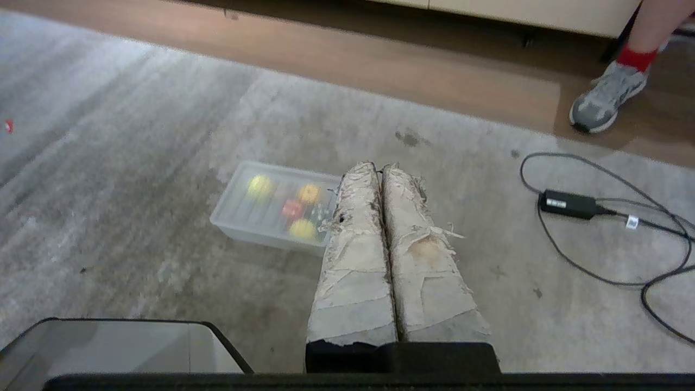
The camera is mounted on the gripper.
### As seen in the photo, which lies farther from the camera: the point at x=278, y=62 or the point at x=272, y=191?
point at x=278, y=62

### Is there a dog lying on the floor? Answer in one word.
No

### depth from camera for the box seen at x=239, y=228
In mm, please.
749

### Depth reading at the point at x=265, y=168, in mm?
842

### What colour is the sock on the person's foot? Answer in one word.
Red

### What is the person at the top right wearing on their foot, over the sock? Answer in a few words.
A grey sneaker

